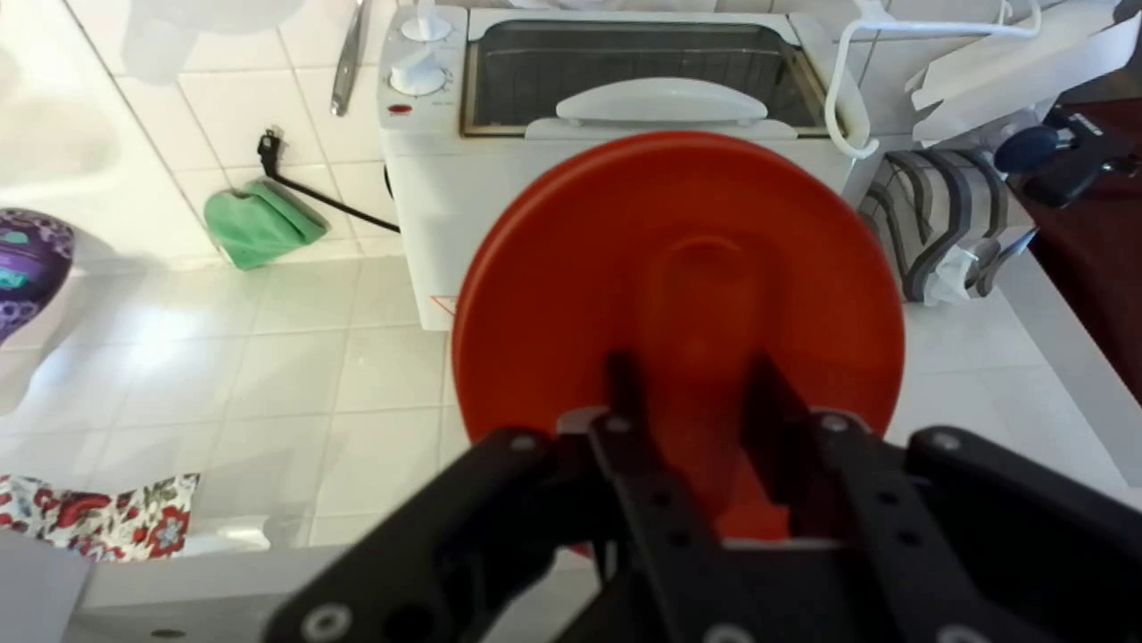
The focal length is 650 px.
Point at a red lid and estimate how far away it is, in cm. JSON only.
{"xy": [675, 253], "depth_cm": 15.8}
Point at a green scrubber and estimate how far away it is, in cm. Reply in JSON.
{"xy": [263, 224], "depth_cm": 74.1}
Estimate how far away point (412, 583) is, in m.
0.087
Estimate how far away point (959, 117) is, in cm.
65.3
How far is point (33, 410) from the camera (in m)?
0.685
